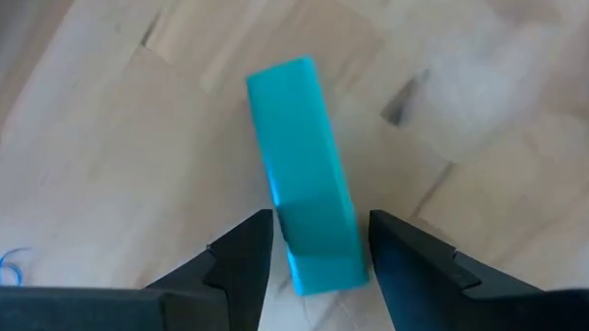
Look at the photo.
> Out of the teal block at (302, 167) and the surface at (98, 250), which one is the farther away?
surface at (98, 250)
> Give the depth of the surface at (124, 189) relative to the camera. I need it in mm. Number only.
127
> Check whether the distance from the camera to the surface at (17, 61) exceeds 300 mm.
No.
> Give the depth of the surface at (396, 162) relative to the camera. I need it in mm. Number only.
106
